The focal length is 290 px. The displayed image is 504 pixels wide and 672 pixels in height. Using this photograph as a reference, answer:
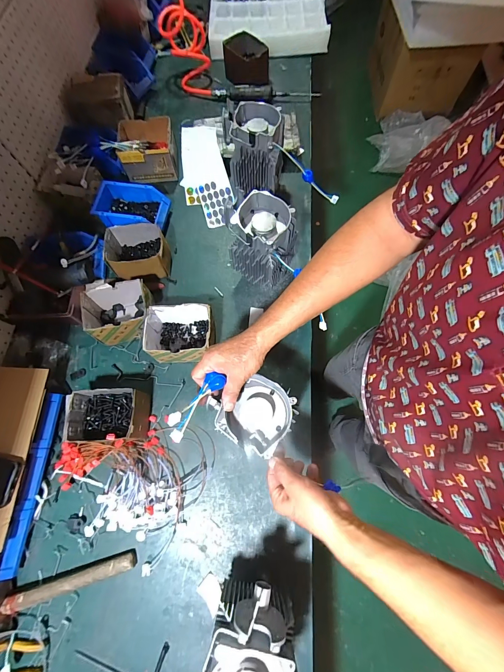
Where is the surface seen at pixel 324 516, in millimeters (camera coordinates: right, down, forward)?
(92, 228, 369)

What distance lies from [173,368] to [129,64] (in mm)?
960

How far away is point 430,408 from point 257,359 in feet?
0.750

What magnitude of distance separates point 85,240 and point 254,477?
711 millimetres

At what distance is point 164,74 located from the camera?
100.5 centimetres

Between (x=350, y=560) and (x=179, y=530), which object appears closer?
(x=350, y=560)

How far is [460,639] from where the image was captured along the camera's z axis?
0.876 feet

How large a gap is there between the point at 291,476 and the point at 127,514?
15.19 inches

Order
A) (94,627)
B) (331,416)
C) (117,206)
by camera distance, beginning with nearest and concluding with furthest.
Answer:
(94,627)
(117,206)
(331,416)

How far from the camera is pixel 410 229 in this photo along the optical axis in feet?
1.073

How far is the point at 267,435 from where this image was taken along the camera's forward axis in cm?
48.8

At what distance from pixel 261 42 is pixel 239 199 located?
776 millimetres

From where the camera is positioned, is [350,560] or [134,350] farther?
[134,350]

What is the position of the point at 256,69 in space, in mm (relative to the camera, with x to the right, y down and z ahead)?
(15, -900, 985)

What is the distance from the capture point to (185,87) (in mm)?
1000

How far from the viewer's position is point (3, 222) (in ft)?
2.237

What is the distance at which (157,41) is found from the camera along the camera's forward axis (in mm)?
1032

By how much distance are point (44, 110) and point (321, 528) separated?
1129 mm

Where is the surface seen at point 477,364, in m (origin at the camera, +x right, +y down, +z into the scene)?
(0.164, 0.021, 0.212)

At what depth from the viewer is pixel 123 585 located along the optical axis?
1.848 feet

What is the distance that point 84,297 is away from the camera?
0.664 metres

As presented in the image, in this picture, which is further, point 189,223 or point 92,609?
point 189,223

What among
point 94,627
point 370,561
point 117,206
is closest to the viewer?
point 370,561
